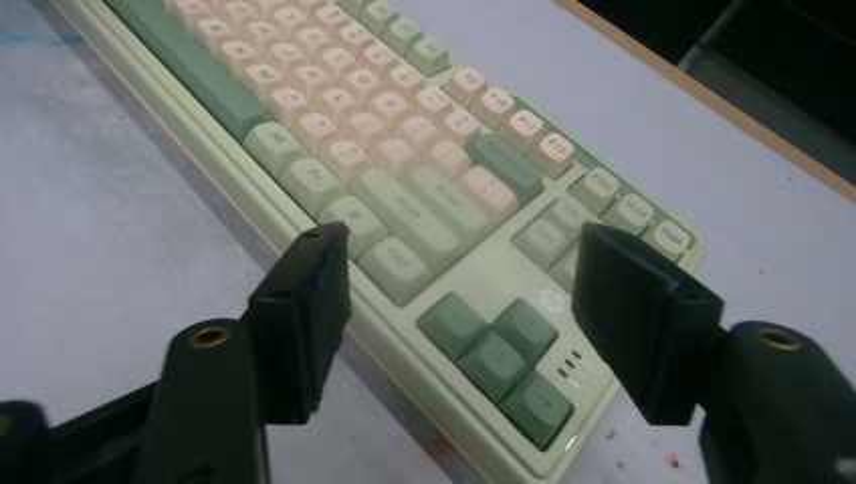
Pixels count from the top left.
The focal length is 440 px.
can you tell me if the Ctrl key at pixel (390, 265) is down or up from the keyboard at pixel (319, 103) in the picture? Down.
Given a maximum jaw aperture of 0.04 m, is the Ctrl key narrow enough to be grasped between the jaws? Yes.
